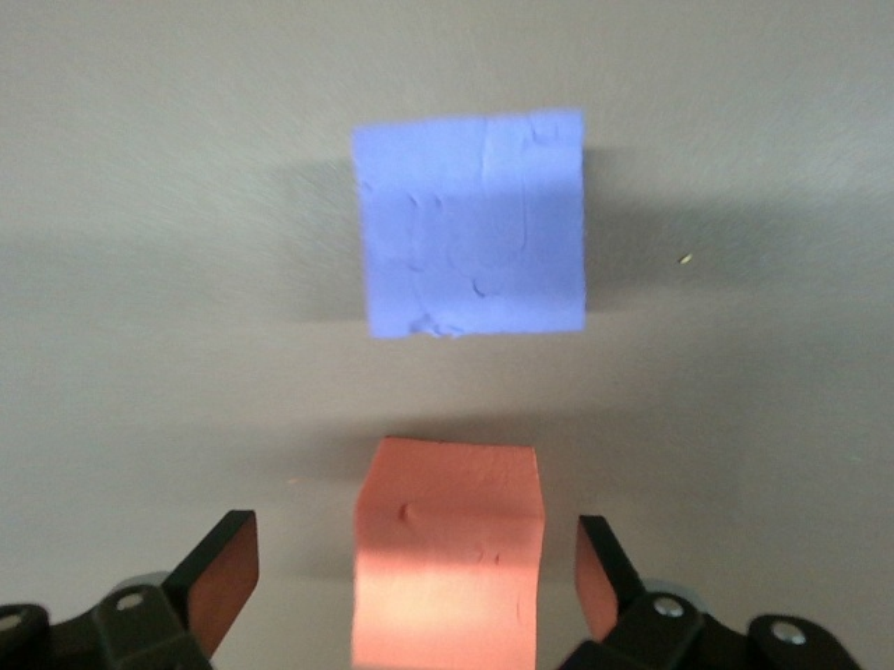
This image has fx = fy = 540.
From the tips of the fingers, how far is it to the purple cube? Roughly is fine. Tell me briefly. -> My estimate: 10 centimetres.
In the wrist camera image, what side-to-side and up-down translation aligns the tool tip with the orange block? Roughly is fine. Tell me briefly. -> Translate 1 centimetre to the right and 1 centimetre down.
